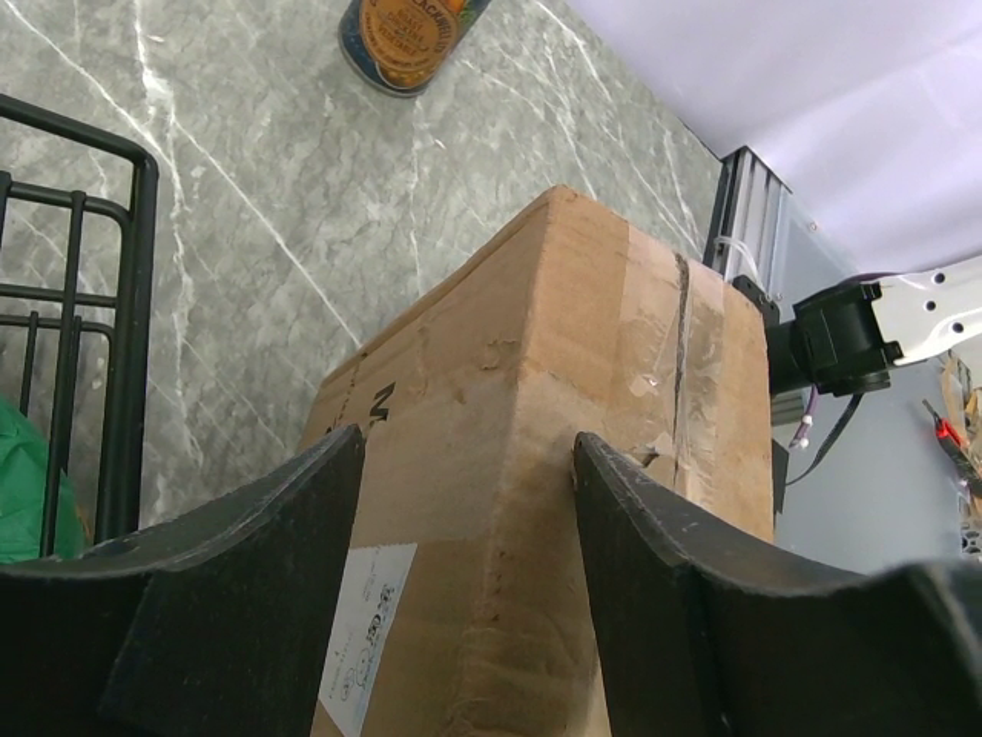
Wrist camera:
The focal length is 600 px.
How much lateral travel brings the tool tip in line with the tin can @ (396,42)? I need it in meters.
Estimate: 0.058 meters to the left.
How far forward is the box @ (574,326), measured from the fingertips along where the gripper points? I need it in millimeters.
Approximately 31 millimeters.
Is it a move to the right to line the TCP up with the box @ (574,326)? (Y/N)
Y
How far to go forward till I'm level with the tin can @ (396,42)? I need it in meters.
Approx. 0.328 meters.
